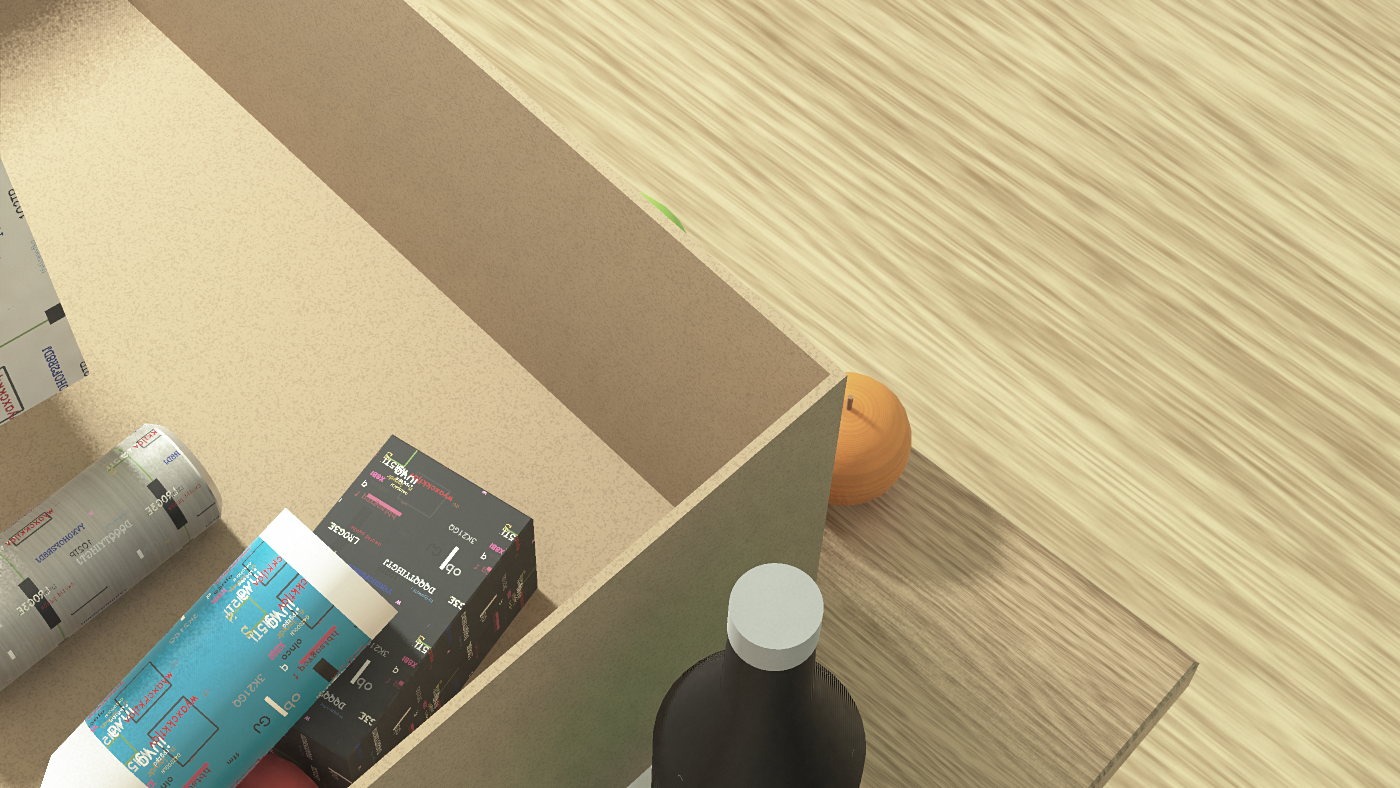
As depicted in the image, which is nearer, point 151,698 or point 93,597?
point 151,698

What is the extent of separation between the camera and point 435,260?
119.4 cm

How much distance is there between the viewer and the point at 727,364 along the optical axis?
1014 millimetres

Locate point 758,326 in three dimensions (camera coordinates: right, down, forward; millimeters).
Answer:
(22, -26, 969)

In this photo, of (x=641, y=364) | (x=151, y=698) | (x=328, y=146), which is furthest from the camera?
(x=328, y=146)

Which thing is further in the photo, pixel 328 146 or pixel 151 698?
pixel 328 146

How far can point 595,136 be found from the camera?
2397 mm

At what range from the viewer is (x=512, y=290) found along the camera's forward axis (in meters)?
1.143

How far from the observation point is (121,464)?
110.6 centimetres

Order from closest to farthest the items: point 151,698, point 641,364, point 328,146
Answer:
1. point 151,698
2. point 641,364
3. point 328,146

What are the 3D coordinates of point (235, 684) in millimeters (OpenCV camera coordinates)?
(-178, 111, 982)

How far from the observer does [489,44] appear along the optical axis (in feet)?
8.027

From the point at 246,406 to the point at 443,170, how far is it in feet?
0.516

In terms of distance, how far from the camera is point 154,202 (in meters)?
1.236

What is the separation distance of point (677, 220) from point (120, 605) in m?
0.304

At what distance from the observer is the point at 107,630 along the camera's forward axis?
112.4cm

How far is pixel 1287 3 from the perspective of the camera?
8.193 ft

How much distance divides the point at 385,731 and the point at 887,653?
228 millimetres

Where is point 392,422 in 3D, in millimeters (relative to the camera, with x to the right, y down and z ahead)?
(-142, 13, 1180)

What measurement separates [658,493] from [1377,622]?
1176 mm

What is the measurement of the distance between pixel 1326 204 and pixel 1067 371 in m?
0.314

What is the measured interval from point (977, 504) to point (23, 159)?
0.490m
